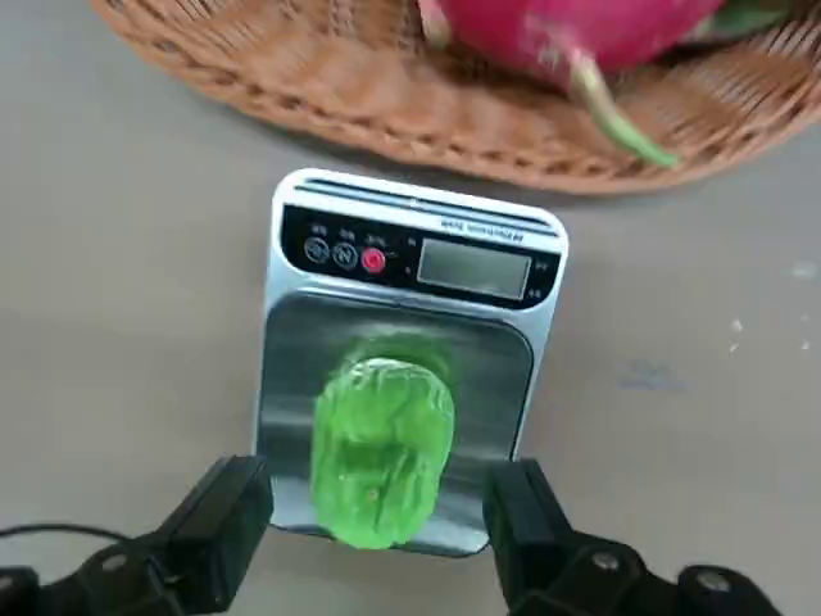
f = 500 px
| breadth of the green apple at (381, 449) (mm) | 57 |
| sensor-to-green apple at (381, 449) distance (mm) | 193 |
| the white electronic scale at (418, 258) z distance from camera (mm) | 249 |
